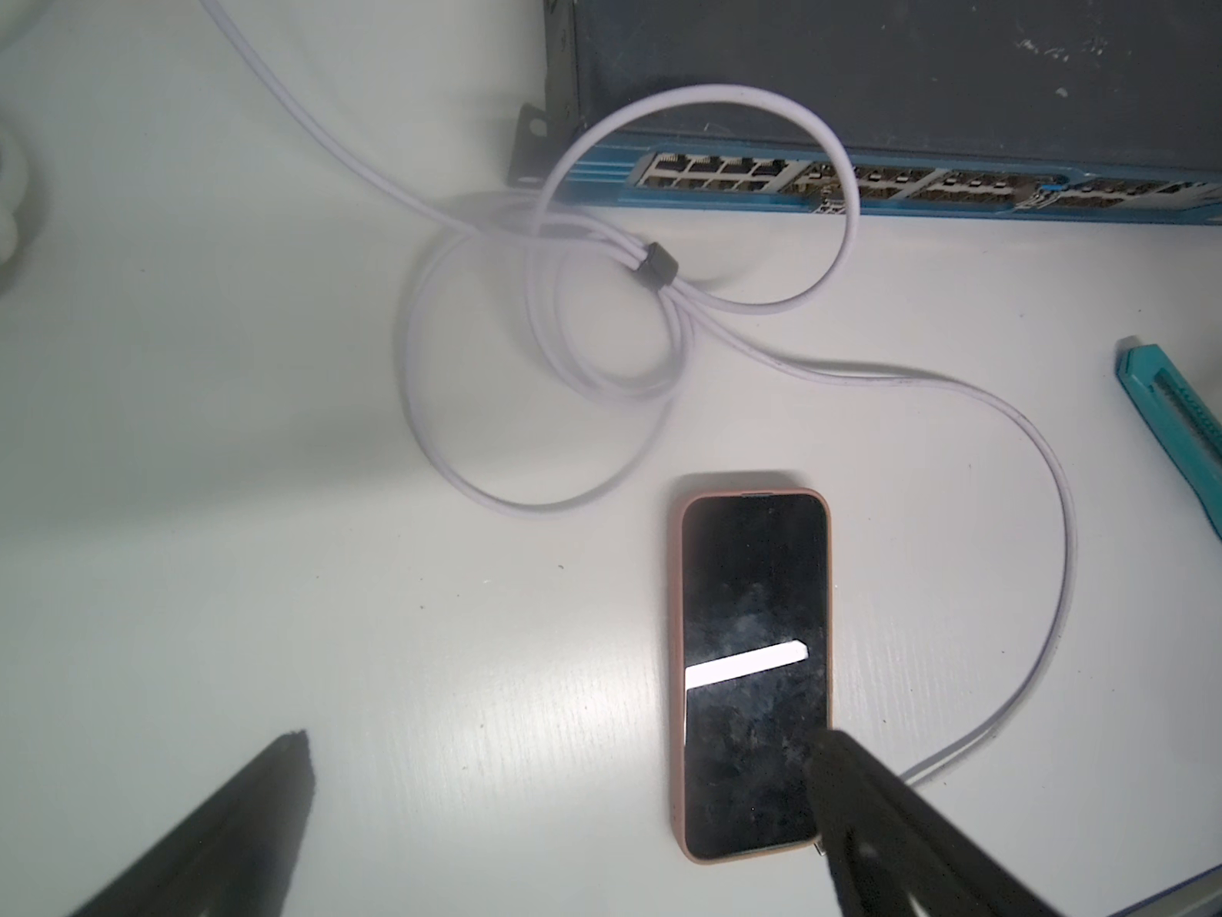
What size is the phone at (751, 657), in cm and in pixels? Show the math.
Physical size ≈ 14.8 cm
Edge pixels: (751, 492), (751, 853)
Size in the image = 853 − 492 = 361 px
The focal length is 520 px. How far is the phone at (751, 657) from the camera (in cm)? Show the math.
Depth = focal length × physical size ÷ size in the image = 520 × 14.8 ÷ 361 = 21.3 cm
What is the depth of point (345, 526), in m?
0.199
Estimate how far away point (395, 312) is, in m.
0.203
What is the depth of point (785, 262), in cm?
24.0
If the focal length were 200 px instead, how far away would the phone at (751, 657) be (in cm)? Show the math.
Depth = focal length × physical size ÷ size in the image = 200 × 14.8 ÷ 361 = 8.2 cm
